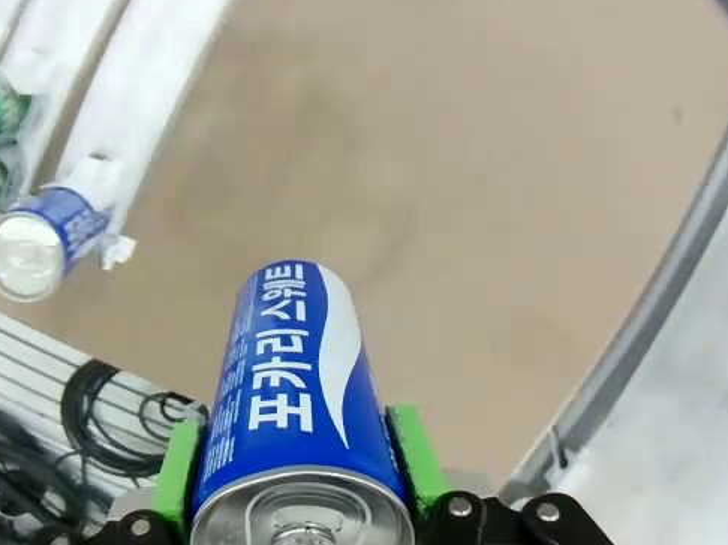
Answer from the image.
Estimate the camera's range to the surface at x=590, y=81.
44.4 cm
For my depth test, please say which of the surface at x=104, y=126 and the surface at x=445, y=331 is the farther object.
The surface at x=445, y=331
I need the depth offset of the surface at x=692, y=265 relative to the surface at x=553, y=33, please.
124.7 cm
Depth of the surface at x=262, y=78 from the viewer?
38.9 cm
